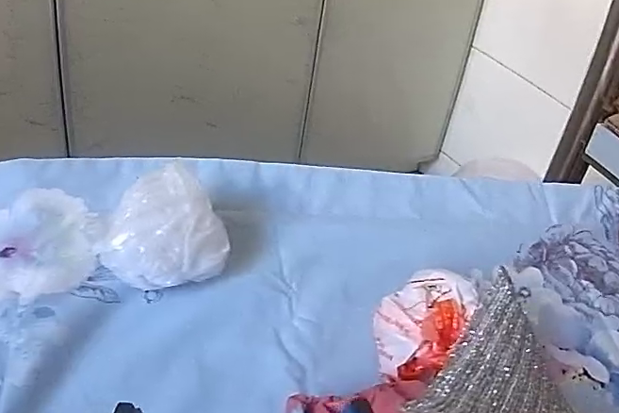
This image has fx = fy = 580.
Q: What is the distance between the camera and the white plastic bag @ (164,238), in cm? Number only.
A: 27.4
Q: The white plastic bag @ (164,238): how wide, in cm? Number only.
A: 5.8
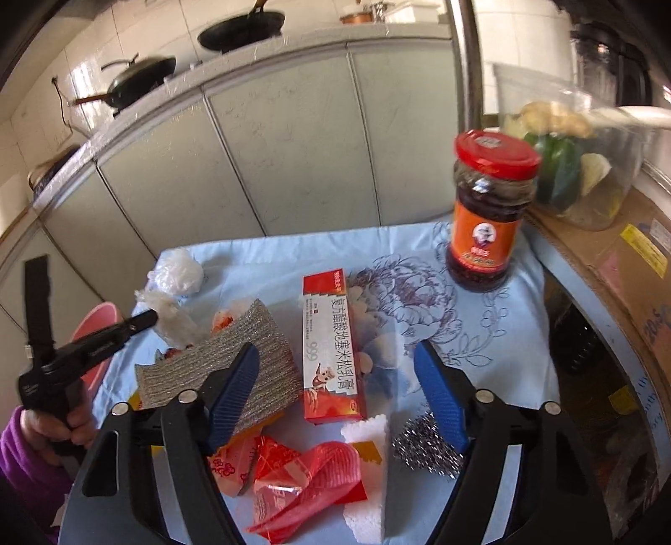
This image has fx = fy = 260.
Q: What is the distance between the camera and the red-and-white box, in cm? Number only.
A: 18.0
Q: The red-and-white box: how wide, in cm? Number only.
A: 4.1
